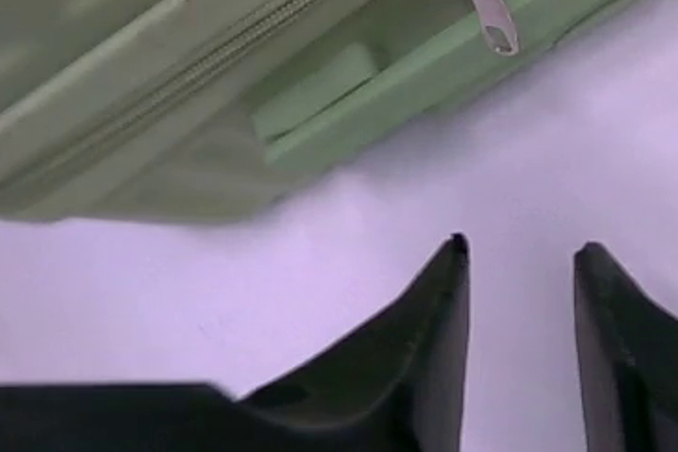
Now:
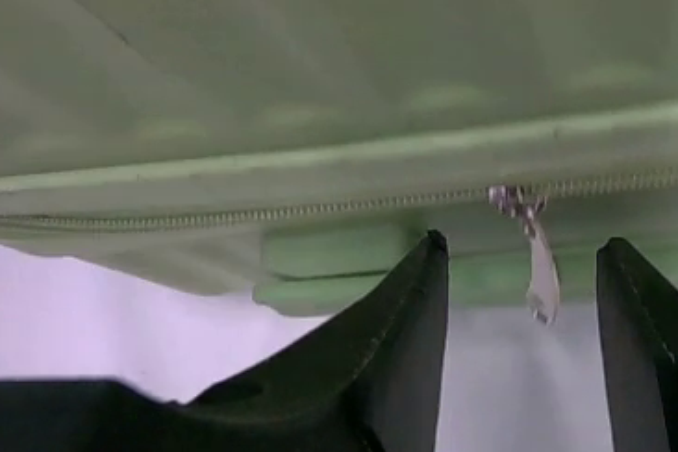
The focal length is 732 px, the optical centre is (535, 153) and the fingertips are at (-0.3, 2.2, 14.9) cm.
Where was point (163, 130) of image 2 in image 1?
out of view
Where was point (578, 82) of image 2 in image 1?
out of view
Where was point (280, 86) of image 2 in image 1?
out of view
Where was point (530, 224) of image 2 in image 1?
out of view
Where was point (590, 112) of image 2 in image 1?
out of view
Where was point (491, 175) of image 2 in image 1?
out of view
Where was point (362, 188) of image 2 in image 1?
out of view
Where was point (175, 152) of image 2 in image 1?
[124, 15]
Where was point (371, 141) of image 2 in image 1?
out of view
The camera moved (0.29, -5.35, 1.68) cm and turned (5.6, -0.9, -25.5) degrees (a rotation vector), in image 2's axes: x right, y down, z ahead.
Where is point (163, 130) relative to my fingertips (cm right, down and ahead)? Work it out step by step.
Match in image 1: out of view, so can't triangulate
Depth by eye ≈ 14.9 cm
Right of the camera = (x - centre x) · depth / focal length = (163 - 535) · 14.9 / 732 = -7.6 cm
Down from the camera = (y - centre y) · depth / focal length = (130 - 153) · 14.9 / 732 = -0.5 cm
From the fingertips = (right, down, depth) - fingertips = (-7.6, -0.5, 14.9) - (-0.3, 2.2, 14.9) = (-7.3, -2.7, 0.0) cm
Between the fingers? no
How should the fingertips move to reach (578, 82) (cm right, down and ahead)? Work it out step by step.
Match in image 1: out of view, so can't triangulate
Depth by eye ≈ 13.4 cm
Right of the camera = (x - centre x) · depth / focal length = (578 - 535) · 13.4 / 732 = 0.8 cm
Down from the camera = (y - centre y) · depth / focal length = (82 - 153) · 13.4 / 732 = -1.3 cm
From the fingertips = (right, down, depth) - fingertips = (0.8, -1.3, 13.4) - (-0.3, 2.2, 14.9) = (1.1, -3.5, -1.5) cm
Between the fingers? no
